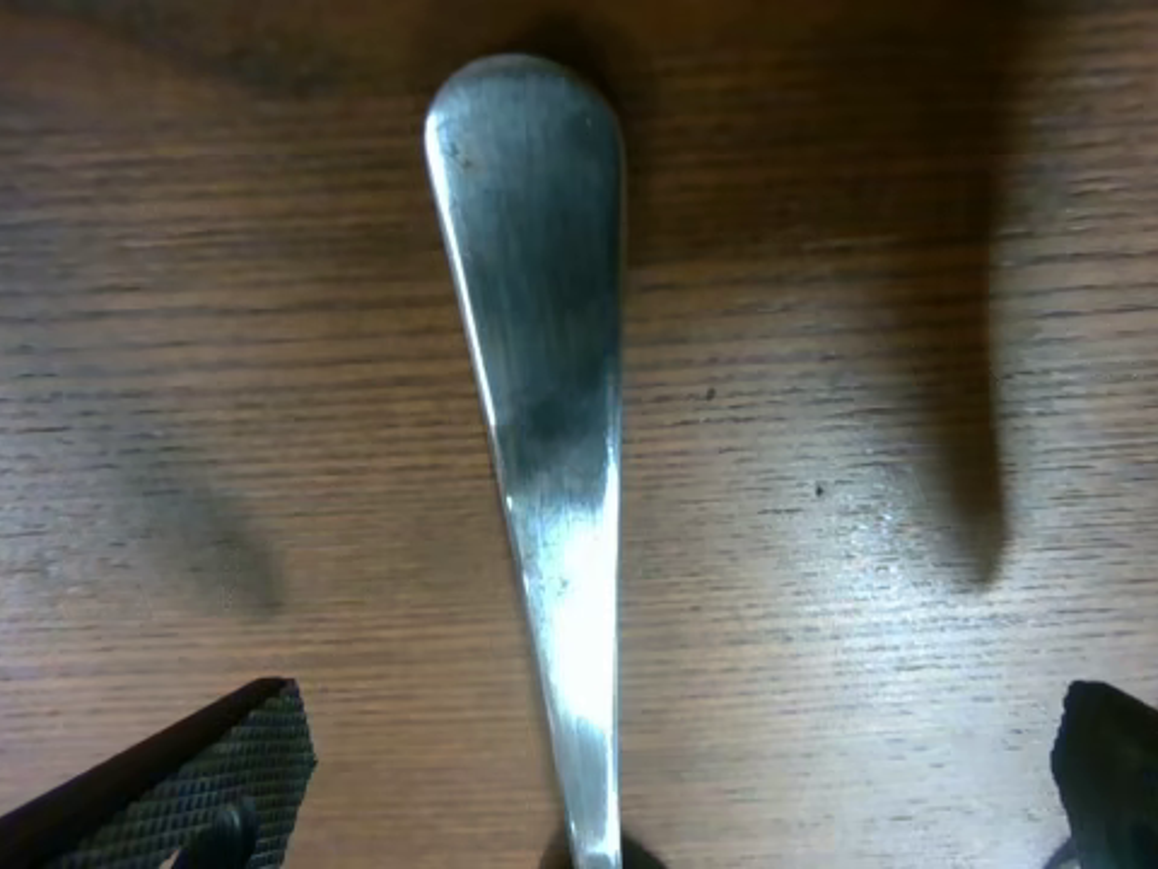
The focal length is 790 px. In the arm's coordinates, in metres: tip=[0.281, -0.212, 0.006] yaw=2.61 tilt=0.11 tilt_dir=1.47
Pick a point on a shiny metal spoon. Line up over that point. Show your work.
Shiny metal spoon: pixel (522, 133)
Spot straight below the gripper: (667, 621)
Offset right in the picture ≈ -0.014 m
Offset up in the picture ≈ 0.065 m
Picture right, in the arm's axes = (cos(yaw), sin(yaw)) = (cos(2.61), sin(2.61)) = (-0.862, 0.507)
Picture up, in the arm's axes = (-sin(yaw), cos(yaw)) = (-0.507, -0.862)
Move = offset right × picture right + offset up × picture up = -0.014 × (-0.862, 0.507) + 0.065 × (-0.507, -0.862) = (-0.021, -0.063) m
Goal = tip + move = (0.281, -0.212) + (-0.021, -0.063) = (0.260, -0.275) m
Distance to move = √((-0.021)² + (-0.063)²) = 0.066 m
Lined up before moving (within 0.02 m)? 0.066 ≥ 0.02, so no
